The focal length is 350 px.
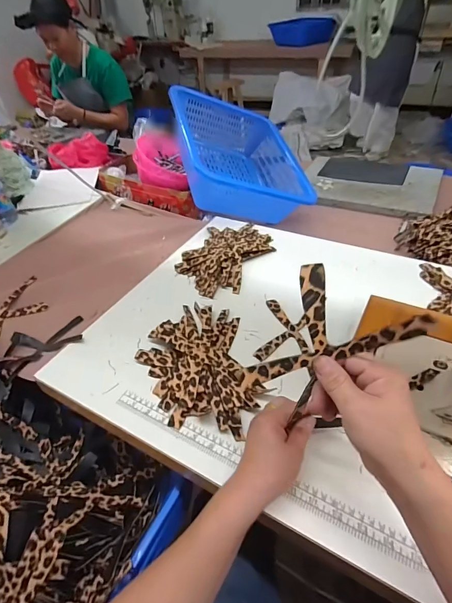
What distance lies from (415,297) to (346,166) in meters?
0.70

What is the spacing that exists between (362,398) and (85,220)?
2.603 ft

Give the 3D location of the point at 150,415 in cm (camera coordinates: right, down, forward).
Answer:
(-10.0, 15.1, 45.9)

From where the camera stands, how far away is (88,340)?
56.5 centimetres

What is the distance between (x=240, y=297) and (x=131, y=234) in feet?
1.13

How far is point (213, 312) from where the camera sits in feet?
1.92

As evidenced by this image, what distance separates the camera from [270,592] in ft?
1.58

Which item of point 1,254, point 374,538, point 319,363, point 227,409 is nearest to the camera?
point 319,363

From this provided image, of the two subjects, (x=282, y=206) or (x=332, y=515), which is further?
(x=282, y=206)

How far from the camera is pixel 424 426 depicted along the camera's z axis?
41.5 centimetres

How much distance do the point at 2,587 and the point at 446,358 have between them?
0.60 metres

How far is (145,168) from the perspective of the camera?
3.205 ft

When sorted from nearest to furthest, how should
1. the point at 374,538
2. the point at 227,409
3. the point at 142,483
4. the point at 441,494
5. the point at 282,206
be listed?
the point at 441,494 → the point at 374,538 → the point at 227,409 → the point at 142,483 → the point at 282,206

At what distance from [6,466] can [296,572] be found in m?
0.75

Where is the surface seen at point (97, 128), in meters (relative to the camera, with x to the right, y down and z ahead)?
(-0.601, -0.809, 1.671)

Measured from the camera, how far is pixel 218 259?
675 mm

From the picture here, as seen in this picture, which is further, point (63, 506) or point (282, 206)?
point (282, 206)

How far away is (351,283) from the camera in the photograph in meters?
0.62

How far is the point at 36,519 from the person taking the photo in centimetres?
48.9

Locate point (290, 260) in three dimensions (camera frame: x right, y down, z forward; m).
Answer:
(0.126, -0.080, 0.691)

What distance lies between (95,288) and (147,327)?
0.19 metres

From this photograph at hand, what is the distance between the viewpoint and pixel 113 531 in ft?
1.65

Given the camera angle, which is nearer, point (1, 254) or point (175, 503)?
point (175, 503)
